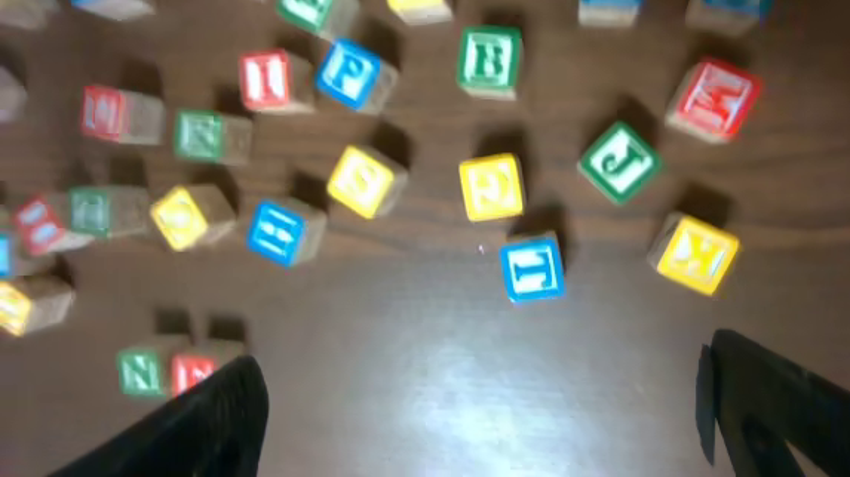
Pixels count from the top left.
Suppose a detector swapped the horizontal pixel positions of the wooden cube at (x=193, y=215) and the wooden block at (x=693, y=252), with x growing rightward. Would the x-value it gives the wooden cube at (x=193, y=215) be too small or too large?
too large
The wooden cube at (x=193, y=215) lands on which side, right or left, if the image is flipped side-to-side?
right
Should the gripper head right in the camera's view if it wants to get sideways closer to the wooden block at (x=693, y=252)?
yes
